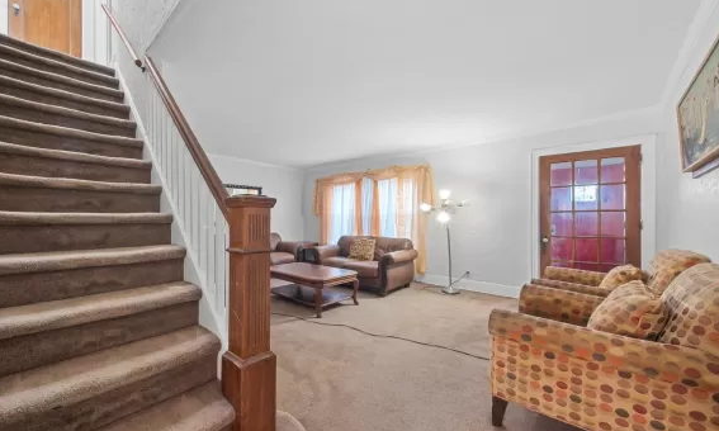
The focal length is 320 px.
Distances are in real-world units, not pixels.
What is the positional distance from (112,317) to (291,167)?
6.00 meters

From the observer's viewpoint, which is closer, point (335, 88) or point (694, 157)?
point (694, 157)

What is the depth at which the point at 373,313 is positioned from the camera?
3.60 meters

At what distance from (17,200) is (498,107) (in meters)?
3.83

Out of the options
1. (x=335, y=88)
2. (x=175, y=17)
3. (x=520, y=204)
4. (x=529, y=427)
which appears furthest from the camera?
(x=520, y=204)

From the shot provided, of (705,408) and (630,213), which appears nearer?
(705,408)

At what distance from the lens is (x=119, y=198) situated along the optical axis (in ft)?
5.56

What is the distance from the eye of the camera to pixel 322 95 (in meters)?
3.12

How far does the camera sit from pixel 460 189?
5.02m

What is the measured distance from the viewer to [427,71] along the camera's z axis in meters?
2.65

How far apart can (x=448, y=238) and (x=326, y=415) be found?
3.63m

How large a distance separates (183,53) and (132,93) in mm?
576

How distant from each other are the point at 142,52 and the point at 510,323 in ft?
10.5

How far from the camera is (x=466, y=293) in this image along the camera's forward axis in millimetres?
4693

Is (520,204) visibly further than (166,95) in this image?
Yes

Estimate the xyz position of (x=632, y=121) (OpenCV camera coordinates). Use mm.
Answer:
(2919, -1018, 3808)

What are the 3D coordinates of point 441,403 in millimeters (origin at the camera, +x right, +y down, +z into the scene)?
(455, 1084, 1879)

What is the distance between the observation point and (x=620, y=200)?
152 inches

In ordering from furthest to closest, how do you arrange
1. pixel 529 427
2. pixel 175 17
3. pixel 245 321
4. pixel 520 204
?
pixel 520 204 → pixel 175 17 → pixel 529 427 → pixel 245 321

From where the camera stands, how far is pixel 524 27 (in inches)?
83.0

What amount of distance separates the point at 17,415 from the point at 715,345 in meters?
2.22

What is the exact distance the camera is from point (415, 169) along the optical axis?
5407 mm

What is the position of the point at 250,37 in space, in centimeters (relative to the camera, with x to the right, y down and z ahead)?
(-77, -122, 217)
